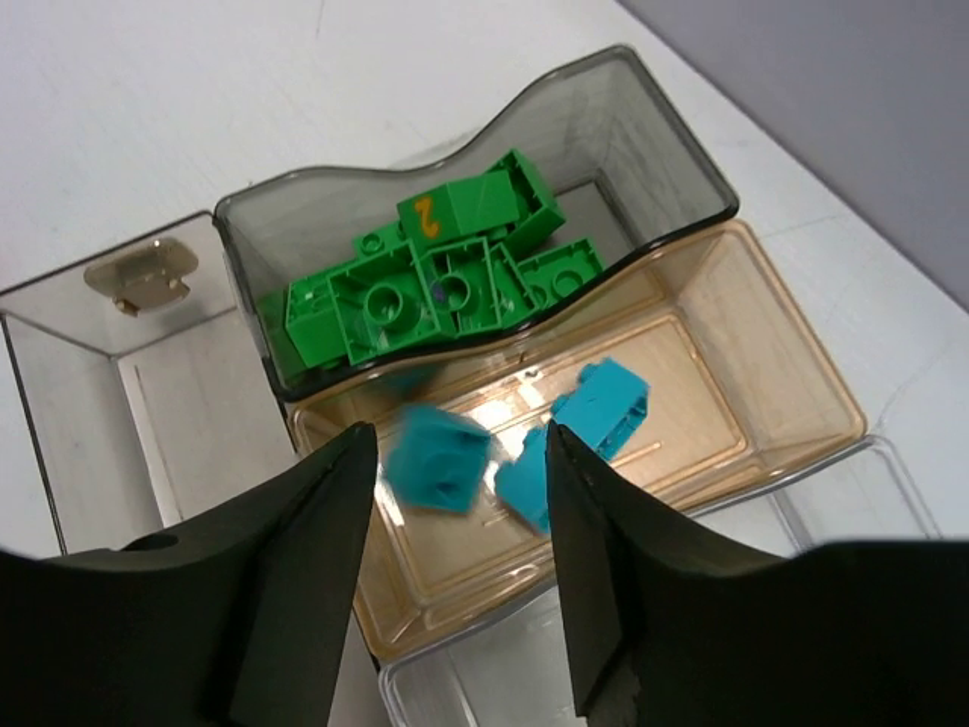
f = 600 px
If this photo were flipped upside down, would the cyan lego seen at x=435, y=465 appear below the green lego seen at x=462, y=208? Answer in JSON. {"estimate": "no"}
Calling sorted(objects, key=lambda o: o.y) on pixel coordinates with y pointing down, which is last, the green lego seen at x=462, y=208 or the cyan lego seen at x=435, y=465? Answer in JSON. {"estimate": "the cyan lego"}
